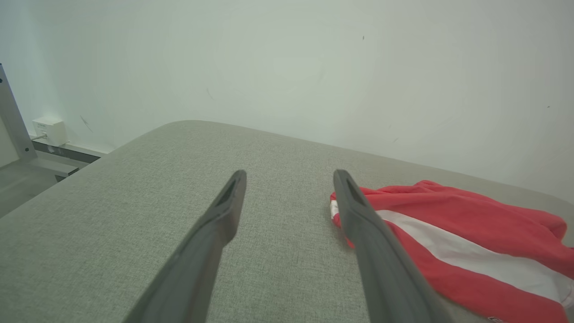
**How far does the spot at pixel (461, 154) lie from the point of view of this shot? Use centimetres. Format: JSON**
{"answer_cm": 66.5}

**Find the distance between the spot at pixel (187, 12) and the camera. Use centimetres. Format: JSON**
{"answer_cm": 55.4}

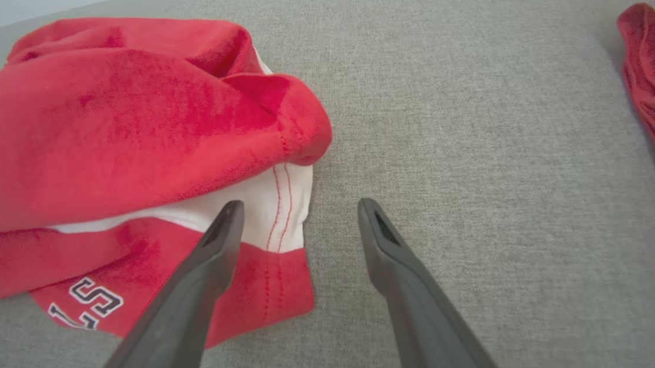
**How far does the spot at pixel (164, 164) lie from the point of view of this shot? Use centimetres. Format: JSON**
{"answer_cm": 9.8}

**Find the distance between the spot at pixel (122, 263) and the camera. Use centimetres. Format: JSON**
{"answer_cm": 11.7}

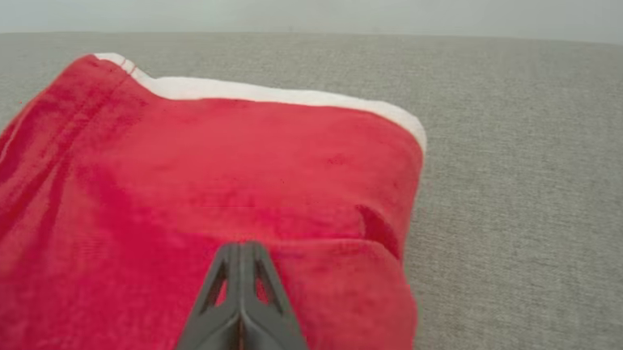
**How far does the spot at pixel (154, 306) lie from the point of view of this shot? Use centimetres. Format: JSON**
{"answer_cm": 13.0}

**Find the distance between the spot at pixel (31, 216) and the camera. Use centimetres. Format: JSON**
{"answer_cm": 16.1}

